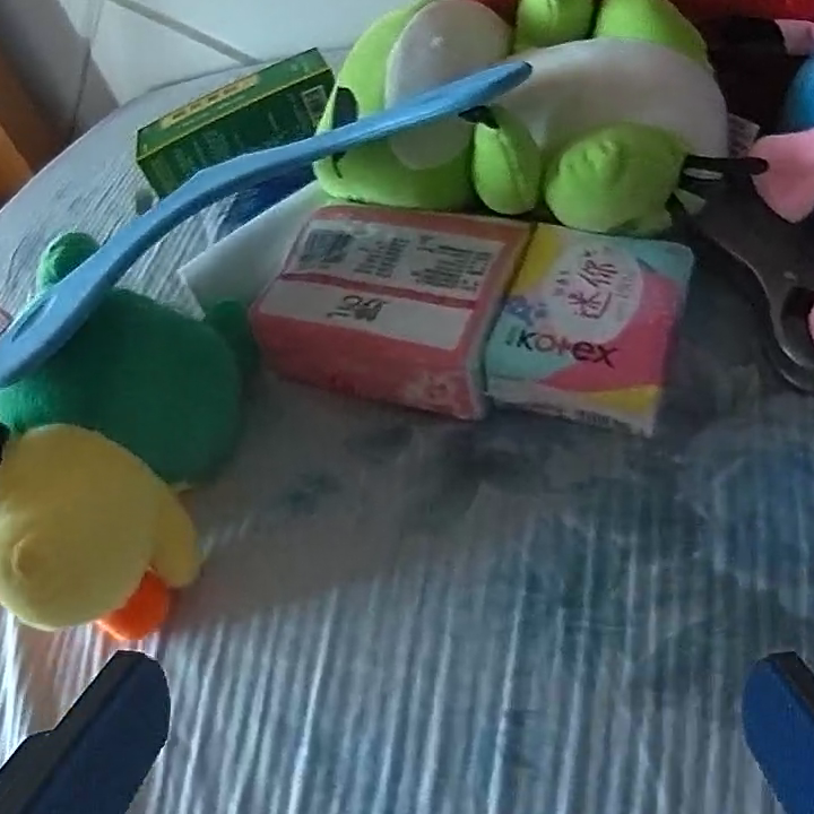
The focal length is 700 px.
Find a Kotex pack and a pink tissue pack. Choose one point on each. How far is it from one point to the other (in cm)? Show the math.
Kotex pack: pixel (585, 349), depth ≈ 25.9 cm
Pink tissue pack: pixel (381, 304), depth ≈ 28.4 cm
Offset in the image plane ≈ 8.3 cm
Depth offset = 28.4 − 25.9 = 2.5 cm
Total distance = √(offset in the image plane² + depth offset²) = √(8.3² + 2.5²) = 8.7 cm
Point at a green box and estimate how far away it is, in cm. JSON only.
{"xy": [234, 135], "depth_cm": 42.2}
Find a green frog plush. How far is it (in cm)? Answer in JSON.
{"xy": [528, 135], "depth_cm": 25.7}
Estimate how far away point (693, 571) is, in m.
0.25
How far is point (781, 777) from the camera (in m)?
0.09
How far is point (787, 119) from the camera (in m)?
0.28
